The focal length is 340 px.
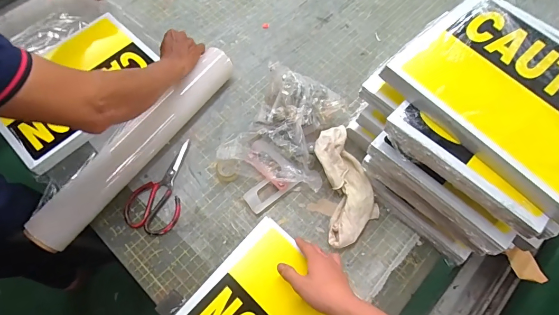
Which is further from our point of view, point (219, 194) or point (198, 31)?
point (198, 31)

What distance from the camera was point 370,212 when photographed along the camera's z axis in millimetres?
658

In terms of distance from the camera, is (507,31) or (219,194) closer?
(507,31)

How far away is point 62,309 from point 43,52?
0.989 meters

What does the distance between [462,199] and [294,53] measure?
53.5cm

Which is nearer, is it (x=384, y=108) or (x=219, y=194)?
(x=384, y=108)

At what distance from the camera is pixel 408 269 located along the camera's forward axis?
64.6 cm

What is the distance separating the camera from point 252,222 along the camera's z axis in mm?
675

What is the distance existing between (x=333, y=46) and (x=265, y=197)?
43.7cm

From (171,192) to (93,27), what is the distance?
523mm

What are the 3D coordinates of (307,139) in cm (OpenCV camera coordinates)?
(5.8, -3.8, 70.3)

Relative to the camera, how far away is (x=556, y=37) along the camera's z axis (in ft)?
1.886

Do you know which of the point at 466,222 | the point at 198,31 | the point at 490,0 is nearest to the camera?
the point at 466,222

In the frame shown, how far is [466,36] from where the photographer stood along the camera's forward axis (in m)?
0.552

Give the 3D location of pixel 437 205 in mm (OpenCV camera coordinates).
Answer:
(258, 78, 558)

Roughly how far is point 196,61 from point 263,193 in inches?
12.97

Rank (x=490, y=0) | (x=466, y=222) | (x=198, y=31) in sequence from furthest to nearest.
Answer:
(x=198, y=31) → (x=490, y=0) → (x=466, y=222)

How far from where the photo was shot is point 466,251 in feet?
2.004

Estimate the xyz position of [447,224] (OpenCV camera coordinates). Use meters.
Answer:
(0.289, 0.116, 0.588)

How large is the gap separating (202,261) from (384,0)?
0.818 metres

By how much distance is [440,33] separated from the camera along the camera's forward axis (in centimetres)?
55.7

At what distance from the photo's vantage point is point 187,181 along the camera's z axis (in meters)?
0.714

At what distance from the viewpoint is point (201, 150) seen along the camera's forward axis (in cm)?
74.6
